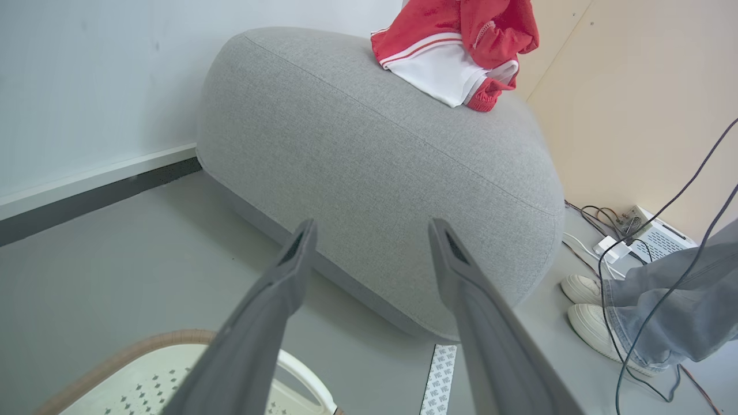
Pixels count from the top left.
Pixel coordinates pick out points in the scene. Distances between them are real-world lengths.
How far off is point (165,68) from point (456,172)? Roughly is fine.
446 mm.
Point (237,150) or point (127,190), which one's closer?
Point (237,150).
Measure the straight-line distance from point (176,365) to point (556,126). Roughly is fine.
1509 mm.
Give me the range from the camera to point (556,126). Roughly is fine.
1250 mm.
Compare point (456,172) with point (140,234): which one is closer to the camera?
Point (456,172).
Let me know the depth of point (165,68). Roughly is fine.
411 mm.
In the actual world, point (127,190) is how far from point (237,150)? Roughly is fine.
231 mm.
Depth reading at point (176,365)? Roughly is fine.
236 mm.
